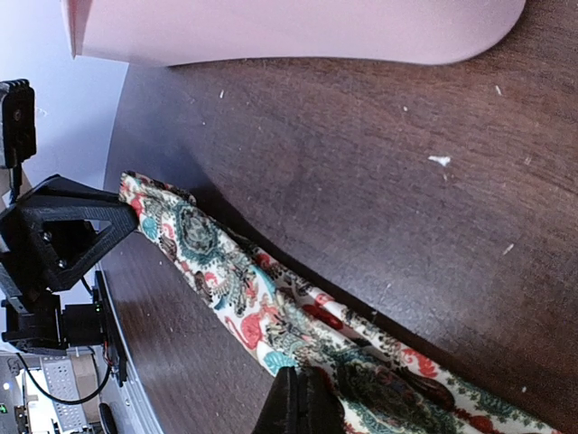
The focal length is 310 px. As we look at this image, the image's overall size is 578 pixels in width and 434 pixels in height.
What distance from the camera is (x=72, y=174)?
44.1cm

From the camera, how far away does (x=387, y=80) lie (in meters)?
0.081

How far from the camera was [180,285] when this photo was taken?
179mm

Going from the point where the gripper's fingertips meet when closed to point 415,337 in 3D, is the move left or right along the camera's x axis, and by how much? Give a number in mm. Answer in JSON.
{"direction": "right", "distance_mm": 30}

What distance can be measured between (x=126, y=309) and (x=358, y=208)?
0.311m

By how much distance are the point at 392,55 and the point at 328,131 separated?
3.5 cm

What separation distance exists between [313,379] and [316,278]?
3.3 centimetres

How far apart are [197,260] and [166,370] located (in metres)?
0.133

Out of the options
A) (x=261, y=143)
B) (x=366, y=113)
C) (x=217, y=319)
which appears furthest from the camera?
(x=217, y=319)

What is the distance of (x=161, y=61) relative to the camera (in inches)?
7.38

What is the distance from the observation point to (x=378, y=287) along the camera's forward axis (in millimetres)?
81

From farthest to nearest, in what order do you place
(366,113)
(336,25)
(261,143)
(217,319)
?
1. (217,319)
2. (261,143)
3. (366,113)
4. (336,25)

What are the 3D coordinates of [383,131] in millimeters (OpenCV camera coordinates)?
(25, -24, 82)

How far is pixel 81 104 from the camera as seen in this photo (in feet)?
1.316

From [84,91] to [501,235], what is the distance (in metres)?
0.556

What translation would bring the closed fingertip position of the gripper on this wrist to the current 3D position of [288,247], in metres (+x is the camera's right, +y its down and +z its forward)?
(-0.003, -0.043, 0.016)

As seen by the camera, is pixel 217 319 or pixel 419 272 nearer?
pixel 419 272

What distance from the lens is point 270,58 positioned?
123 millimetres

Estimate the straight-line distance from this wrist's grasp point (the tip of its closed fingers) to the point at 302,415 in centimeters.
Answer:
2.7

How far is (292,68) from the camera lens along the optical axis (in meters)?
0.112

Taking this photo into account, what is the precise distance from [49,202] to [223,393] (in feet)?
0.497

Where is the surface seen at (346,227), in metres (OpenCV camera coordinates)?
(0.016, 0.004, 0.091)

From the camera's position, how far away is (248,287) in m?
0.108

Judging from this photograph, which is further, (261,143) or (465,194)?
(261,143)

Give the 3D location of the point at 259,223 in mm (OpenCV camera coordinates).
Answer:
(-13, 3, 121)

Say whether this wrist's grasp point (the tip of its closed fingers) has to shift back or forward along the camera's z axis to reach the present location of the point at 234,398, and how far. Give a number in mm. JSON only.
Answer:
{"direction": "forward", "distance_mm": 40}
